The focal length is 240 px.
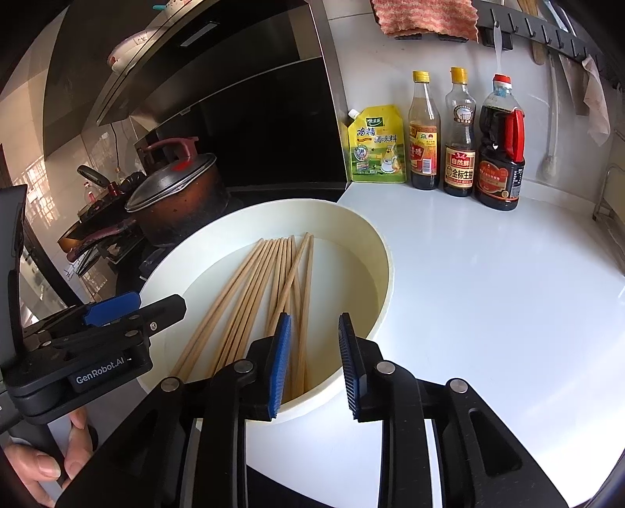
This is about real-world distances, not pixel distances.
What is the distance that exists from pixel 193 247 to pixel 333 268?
8.02 inches

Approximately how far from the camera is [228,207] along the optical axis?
414 millimetres

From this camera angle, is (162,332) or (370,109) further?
(370,109)

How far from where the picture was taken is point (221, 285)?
1.011ft

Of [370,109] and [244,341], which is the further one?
[370,109]

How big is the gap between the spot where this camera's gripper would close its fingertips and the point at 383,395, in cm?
6.5

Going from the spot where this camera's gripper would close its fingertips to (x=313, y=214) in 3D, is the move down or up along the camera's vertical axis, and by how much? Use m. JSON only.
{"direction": "up", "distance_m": 0.107}

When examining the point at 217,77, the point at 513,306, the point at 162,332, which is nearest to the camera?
the point at 513,306

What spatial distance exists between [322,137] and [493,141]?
0.344 metres

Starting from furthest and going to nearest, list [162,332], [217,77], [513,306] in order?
[217,77] → [162,332] → [513,306]

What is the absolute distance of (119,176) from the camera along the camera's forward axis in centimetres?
85.1

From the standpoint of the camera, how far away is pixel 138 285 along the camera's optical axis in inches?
16.09

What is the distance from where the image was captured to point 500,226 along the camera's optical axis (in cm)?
32.0

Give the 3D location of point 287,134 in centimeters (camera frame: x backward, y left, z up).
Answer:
(-48.0, 6.0, 29.8)

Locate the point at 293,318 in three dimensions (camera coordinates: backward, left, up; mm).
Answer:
(-244, 21, -53)

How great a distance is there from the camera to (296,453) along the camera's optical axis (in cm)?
16.2

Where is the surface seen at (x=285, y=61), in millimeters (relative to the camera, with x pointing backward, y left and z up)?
(-352, 57, 416)

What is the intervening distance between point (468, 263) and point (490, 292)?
5.7 cm

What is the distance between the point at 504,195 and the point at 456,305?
273mm

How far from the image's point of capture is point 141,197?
30.6 cm

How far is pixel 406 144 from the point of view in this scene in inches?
17.54

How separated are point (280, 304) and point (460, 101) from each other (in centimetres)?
44.3

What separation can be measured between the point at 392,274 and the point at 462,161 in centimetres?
33.9

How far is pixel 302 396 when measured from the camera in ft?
0.420

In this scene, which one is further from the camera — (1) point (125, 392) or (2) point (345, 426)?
(1) point (125, 392)

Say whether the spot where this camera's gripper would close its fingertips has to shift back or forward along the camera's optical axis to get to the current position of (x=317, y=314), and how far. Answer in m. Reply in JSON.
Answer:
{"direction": "forward", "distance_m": 0.114}

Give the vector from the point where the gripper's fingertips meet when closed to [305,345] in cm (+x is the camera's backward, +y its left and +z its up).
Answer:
(-8.8, 0.9, -3.7)
